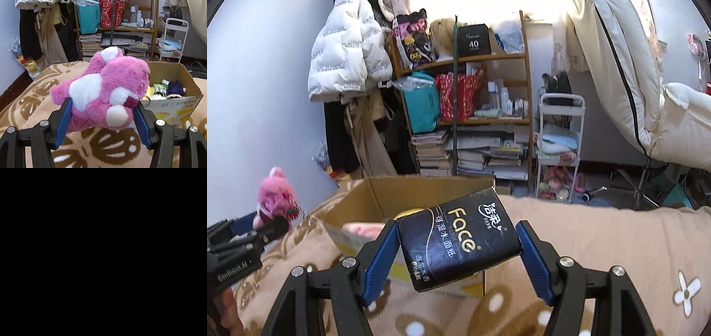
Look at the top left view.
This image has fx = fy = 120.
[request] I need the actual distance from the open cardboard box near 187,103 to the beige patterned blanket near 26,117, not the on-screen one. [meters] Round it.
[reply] 0.44 m
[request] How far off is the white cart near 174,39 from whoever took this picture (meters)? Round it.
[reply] 0.86 m
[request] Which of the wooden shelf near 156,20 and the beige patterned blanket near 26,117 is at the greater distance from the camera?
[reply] the wooden shelf
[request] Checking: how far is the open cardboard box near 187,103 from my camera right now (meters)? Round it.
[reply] 0.21 m
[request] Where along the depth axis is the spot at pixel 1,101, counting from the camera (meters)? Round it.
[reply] 0.84 m
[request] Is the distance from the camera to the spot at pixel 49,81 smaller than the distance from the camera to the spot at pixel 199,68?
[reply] yes
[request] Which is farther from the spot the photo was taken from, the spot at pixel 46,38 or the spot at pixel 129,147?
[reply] the spot at pixel 46,38
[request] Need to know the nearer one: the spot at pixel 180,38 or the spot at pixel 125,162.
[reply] the spot at pixel 125,162
